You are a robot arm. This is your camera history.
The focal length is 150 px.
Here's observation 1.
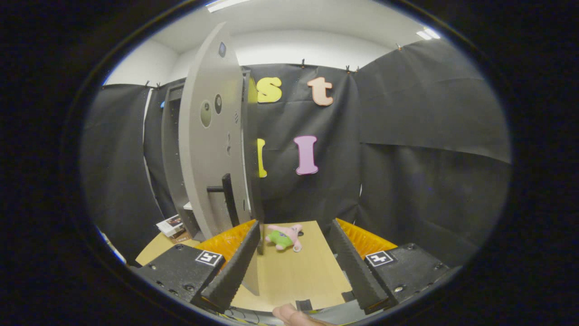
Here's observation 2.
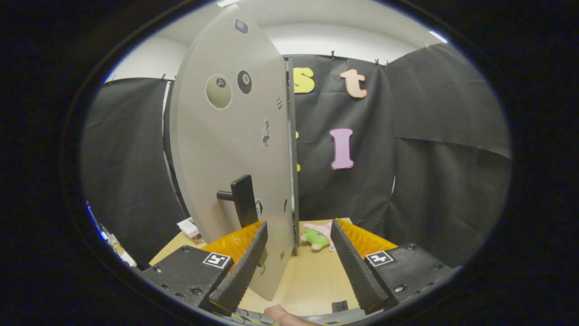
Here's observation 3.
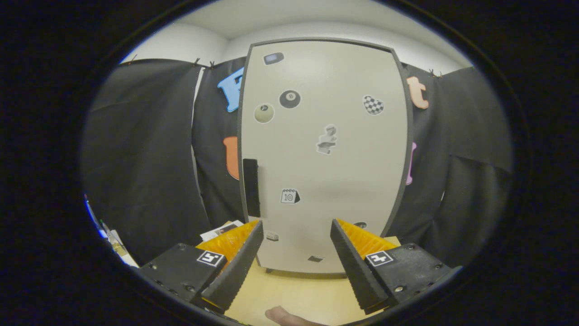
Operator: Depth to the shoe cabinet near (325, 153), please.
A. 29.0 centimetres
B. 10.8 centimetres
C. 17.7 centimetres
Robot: A. 29.0 centimetres
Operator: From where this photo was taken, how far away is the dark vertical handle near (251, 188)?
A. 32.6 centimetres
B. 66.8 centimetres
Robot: A. 32.6 centimetres
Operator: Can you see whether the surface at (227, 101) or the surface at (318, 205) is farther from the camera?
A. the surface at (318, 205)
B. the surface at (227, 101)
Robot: B. the surface at (227, 101)
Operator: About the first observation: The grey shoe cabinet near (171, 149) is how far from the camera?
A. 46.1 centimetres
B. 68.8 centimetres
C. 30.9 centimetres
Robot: A. 46.1 centimetres
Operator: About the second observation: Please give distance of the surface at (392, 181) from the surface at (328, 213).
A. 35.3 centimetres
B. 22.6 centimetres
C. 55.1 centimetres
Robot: C. 55.1 centimetres
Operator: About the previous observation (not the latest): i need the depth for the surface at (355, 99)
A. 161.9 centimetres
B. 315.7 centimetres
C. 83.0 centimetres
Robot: C. 83.0 centimetres
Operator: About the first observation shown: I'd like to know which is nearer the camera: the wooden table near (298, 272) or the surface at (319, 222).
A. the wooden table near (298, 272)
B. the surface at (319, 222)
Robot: A. the wooden table near (298, 272)
